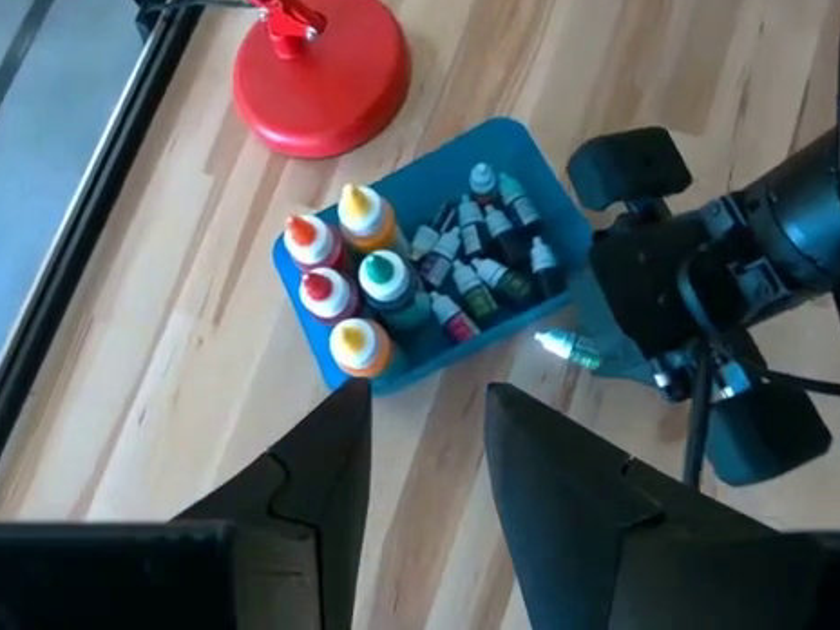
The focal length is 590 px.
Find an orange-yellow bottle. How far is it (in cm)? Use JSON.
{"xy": [368, 219], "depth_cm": 35.0}
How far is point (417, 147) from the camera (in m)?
0.464
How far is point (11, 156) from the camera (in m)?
1.686
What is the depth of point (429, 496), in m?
0.400
